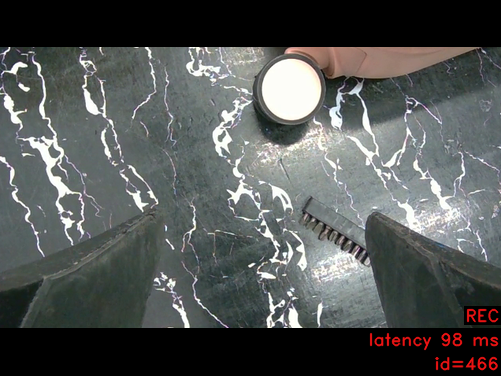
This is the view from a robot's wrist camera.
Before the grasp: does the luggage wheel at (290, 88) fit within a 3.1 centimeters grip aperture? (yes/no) No
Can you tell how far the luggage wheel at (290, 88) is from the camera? Roughly 26 centimeters from the viewpoint.
